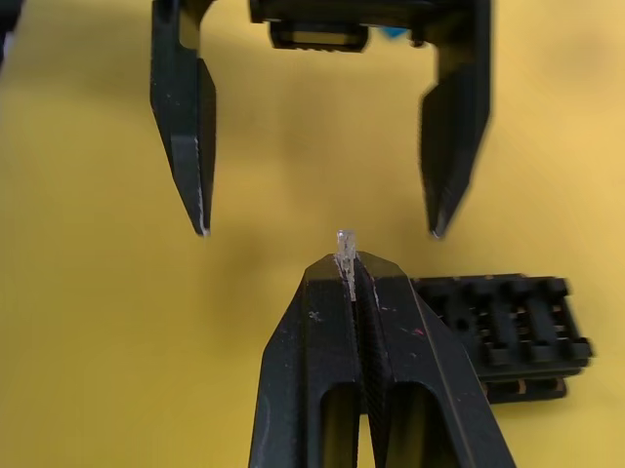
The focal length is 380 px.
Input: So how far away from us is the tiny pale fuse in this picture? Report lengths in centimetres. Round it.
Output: The depth is 10cm.
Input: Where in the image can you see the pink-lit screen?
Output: I can't answer that: there isn't a pink-lit screen in the photo.
